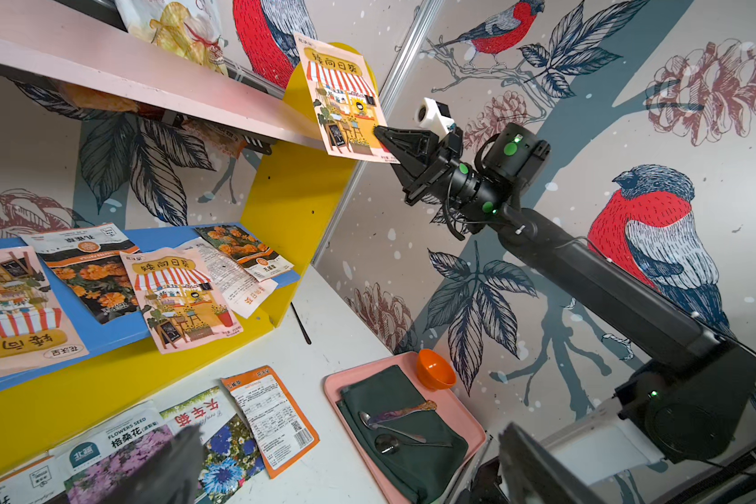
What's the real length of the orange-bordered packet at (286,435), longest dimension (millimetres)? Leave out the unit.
167

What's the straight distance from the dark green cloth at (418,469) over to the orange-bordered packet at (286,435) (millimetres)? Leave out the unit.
259

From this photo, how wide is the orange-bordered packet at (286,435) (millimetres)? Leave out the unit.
88

